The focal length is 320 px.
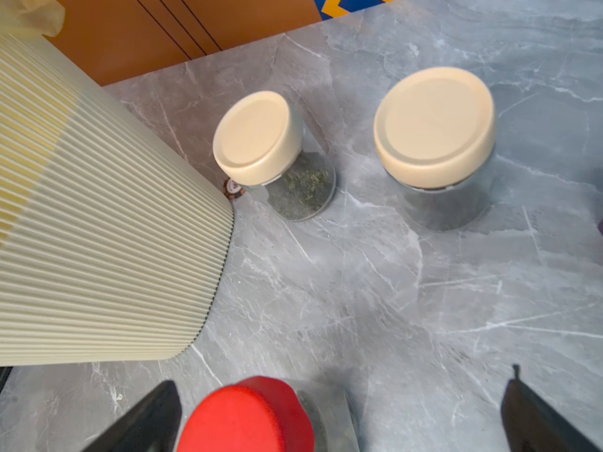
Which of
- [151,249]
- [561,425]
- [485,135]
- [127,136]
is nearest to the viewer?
[561,425]

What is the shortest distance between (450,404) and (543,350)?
80mm

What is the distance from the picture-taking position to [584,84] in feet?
0.898

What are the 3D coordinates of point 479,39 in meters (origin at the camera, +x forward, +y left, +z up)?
(0.346, -0.206, 0.202)

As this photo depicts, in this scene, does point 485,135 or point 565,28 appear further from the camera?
point 565,28

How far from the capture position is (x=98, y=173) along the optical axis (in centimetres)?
26.7

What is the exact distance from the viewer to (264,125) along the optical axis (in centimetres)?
28.7

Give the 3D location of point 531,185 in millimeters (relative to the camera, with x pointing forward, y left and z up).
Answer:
(268, -208, 34)

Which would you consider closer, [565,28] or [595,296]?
[595,296]

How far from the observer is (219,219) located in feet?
1.294

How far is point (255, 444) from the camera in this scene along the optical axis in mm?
168

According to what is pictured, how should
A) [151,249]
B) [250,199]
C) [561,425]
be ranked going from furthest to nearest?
[250,199]
[151,249]
[561,425]

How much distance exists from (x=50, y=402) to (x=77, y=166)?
35.4cm

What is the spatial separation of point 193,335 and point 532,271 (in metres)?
0.342

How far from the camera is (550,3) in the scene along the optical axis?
0.318 meters

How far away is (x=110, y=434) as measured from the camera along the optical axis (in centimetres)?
7.9

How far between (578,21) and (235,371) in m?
0.490

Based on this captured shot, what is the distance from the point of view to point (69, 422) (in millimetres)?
429

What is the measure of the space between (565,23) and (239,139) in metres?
0.355

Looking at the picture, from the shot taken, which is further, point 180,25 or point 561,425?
point 180,25

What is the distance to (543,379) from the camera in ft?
0.728

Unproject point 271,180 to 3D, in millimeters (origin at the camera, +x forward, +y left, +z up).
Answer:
(292, 25, 38)

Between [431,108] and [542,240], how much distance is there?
14.7cm
